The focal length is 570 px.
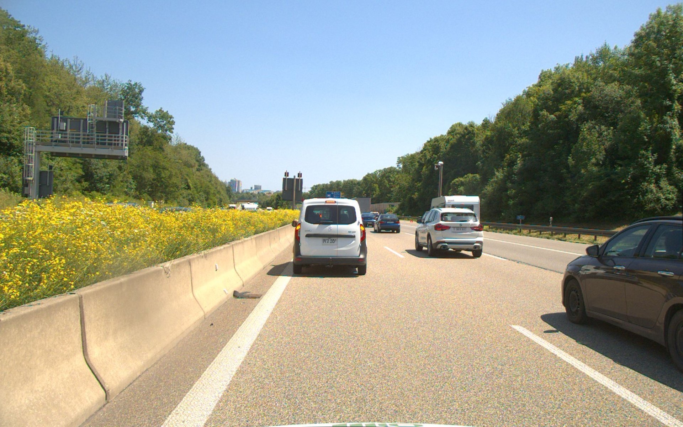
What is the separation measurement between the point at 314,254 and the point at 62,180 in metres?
64.4

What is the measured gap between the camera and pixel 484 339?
6879 mm

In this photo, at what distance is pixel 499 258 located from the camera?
759 inches

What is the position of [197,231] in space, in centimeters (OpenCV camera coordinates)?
(-236, 33, 907)

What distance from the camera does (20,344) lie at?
3556 millimetres

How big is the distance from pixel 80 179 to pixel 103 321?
3199 inches

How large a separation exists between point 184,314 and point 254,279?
5.59 metres

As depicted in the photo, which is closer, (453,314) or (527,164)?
(453,314)

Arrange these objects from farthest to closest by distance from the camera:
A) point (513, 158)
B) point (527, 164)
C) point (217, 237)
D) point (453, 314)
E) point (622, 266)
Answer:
point (513, 158) > point (527, 164) > point (217, 237) > point (453, 314) > point (622, 266)

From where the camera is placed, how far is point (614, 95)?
163 ft

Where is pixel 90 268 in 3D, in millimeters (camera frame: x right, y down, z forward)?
(-2188, 475, 4904)

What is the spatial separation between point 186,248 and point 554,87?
2215 inches

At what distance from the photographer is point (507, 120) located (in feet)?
256

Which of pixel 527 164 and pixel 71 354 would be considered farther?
pixel 527 164

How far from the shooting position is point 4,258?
3.69 metres

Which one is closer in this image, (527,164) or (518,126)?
(527,164)

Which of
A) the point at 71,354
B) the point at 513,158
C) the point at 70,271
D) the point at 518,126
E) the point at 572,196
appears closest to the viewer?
the point at 71,354

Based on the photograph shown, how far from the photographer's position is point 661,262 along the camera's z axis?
627 centimetres

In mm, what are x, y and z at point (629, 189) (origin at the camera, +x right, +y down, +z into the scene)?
(22183, -1503, 45142)

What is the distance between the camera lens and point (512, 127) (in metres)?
76.7

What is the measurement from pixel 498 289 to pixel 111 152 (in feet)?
155

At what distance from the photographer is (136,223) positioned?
22.5 ft

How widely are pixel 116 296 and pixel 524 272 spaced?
11.9 meters
